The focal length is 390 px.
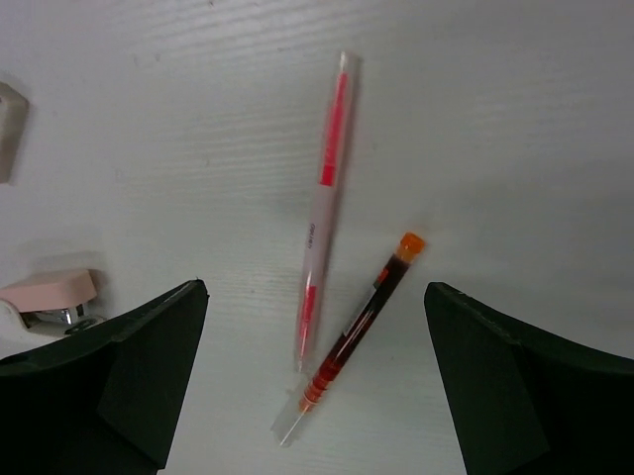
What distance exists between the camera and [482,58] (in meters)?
0.14

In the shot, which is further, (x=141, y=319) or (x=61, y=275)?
(x=61, y=275)

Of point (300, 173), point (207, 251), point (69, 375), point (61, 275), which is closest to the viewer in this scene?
point (69, 375)

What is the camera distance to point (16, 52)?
19.7 cm

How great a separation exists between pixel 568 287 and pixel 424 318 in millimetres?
60

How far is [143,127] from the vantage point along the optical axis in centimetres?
19.0

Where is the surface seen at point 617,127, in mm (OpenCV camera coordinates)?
(110, -39, 139)

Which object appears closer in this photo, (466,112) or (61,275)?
(466,112)

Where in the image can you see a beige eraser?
[8, 129]

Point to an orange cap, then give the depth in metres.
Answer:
(410,245), 0.170 metres

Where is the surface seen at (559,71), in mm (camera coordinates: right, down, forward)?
(89, -59, 139)

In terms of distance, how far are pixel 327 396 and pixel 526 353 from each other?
149 mm

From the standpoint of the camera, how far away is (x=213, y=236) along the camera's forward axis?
0.649 feet

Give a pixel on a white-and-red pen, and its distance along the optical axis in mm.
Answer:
[325, 203], 175 mm

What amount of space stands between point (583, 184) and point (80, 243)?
9.86 inches

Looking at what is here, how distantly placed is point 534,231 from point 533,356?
9.7 centimetres

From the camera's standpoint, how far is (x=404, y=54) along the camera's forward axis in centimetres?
15.1

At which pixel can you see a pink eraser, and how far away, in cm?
(50,290), 21.0 cm

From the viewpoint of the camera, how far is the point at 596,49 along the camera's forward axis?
0.441 feet

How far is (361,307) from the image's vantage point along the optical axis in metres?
0.19

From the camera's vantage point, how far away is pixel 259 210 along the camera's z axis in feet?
0.61
